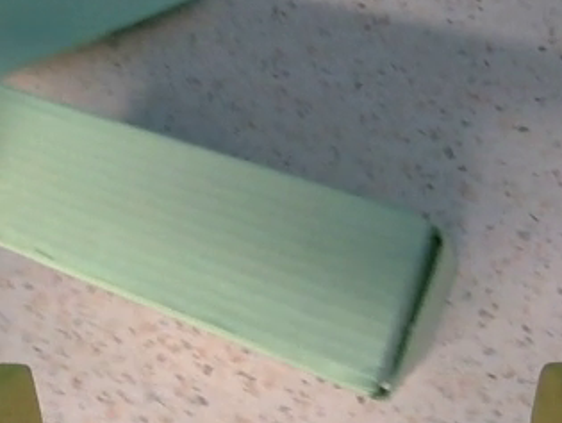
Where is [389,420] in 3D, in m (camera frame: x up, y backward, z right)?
(-0.074, -0.258, 0.039)

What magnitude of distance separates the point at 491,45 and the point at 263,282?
0.154m

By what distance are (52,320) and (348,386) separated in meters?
0.178

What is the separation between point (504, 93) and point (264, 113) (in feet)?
0.309

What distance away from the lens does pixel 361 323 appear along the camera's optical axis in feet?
0.519

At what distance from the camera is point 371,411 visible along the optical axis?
0.261 meters

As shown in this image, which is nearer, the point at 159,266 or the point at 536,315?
the point at 159,266

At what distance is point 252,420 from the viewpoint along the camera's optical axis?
0.889ft

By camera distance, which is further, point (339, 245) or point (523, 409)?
point (523, 409)

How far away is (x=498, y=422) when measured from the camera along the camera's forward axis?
0.249 metres

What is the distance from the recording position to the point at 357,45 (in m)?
0.279

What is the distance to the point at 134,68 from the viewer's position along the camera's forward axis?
0.999 ft

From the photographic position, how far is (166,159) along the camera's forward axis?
18.0cm

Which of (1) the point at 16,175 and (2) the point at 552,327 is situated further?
(2) the point at 552,327

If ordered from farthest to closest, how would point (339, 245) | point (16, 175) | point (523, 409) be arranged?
point (523, 409)
point (16, 175)
point (339, 245)

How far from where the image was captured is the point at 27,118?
7.66 inches

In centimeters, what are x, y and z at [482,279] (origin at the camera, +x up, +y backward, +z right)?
(-2.4, -25.6, 7.3)

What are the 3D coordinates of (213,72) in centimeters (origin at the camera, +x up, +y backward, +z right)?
(6.0, -29.4, -2.9)

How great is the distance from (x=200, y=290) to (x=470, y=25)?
0.164 metres

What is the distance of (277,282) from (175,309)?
2.6 centimetres

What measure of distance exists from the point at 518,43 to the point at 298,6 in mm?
90

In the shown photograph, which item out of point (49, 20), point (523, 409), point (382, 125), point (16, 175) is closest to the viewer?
point (16, 175)

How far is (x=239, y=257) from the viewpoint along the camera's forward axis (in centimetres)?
16.9
